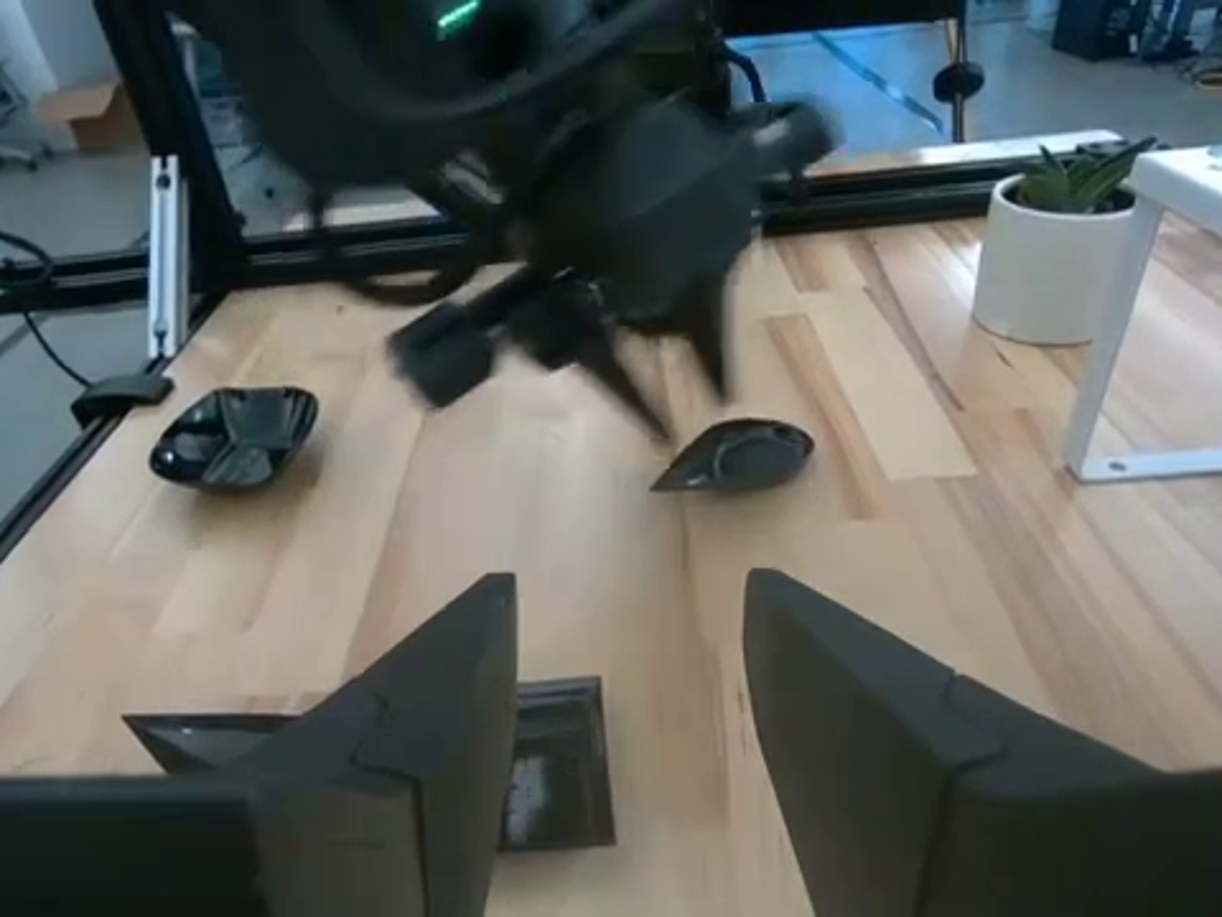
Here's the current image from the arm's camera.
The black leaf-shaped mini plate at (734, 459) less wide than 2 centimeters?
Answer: No
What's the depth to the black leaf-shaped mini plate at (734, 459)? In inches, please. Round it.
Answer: 15
